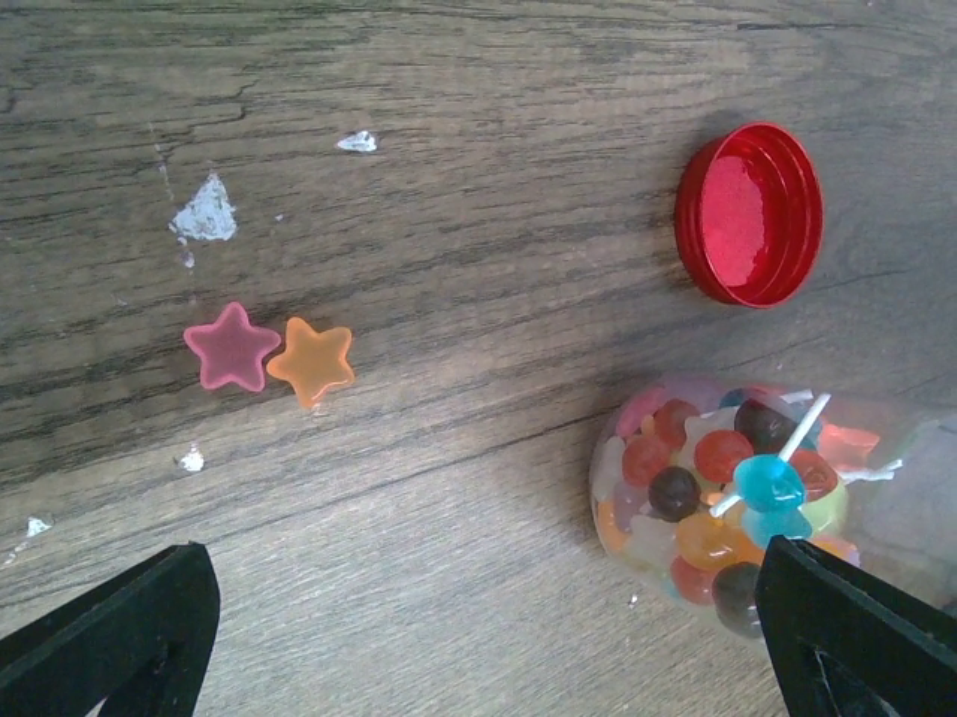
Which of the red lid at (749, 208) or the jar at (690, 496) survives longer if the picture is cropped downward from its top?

The jar.

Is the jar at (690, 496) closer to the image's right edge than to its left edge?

Yes.

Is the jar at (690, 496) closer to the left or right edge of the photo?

Right.

